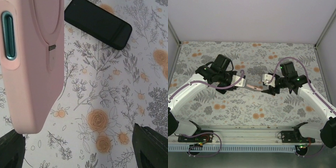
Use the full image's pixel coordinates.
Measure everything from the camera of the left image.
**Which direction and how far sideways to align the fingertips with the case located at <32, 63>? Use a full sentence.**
Measured left/right from the fingertips, the case located at <32, 63> sits 2.4 centimeters left.

